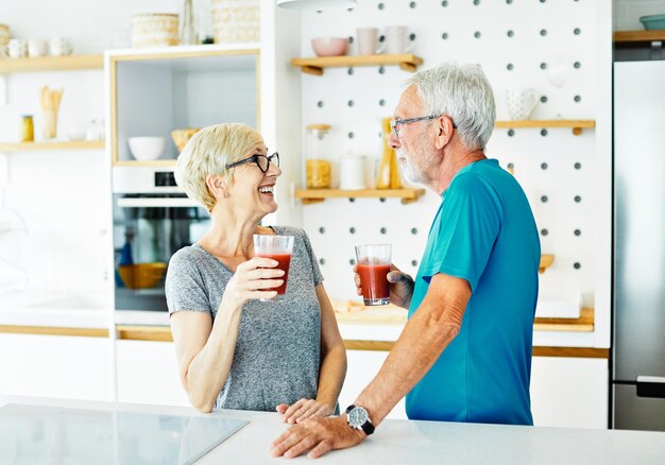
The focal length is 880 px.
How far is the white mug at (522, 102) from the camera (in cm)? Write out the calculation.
Opposite edges: (523, 87), (522, 120)
Actual span ≈ 13.8 cm
Apparent span = √((523 - 522)² + (120 - 87)²) = 33 px
Distance from the camera = focal length · actual span / apparent span = 880 · 13.8 / 33 = 368.0 cm
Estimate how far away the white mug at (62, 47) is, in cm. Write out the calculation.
Opposite edges: (48, 46), (72, 46)
Actual span ≈ 12.0 cm
Apparent span = 72 - 48 = 24 px
Distance from the camera = focal length · actual span / apparent span = 880 · 12.0 / 24 = 440.0 cm
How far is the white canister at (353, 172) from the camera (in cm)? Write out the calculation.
Opposite edges: (353, 155), (353, 190)
Actual span ≈ 15.9 cm
Apparent span = 190 - 155 = 35 px
Distance from the camera = focal length · actual span / apparent span = 880 · 15.9 / 35 = 399.8 cm
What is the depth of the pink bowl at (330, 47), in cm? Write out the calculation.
Opposite edges: (311, 46), (349, 46)
Actual span ≈ 16.8 cm
Apparent span = 349 - 311 = 38 px
Distance from the camera = focal length · actual span / apparent span = 880 · 16.8 / 38 = 389.1 cm
